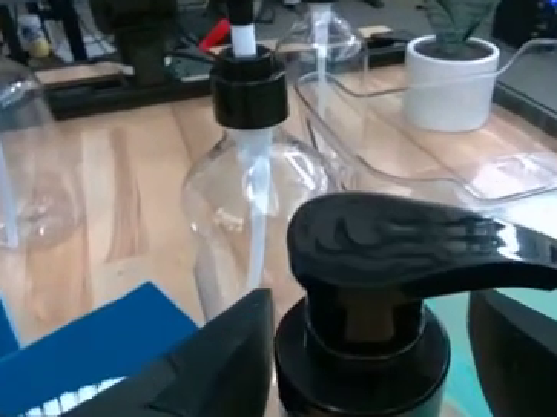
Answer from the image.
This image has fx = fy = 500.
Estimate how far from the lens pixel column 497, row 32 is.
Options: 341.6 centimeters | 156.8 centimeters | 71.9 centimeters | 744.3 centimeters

341.6 centimeters

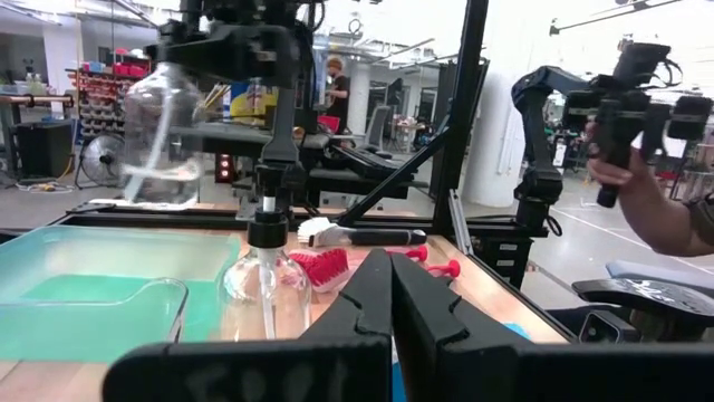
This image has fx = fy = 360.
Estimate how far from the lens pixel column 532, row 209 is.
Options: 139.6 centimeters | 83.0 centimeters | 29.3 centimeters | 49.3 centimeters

83.0 centimeters

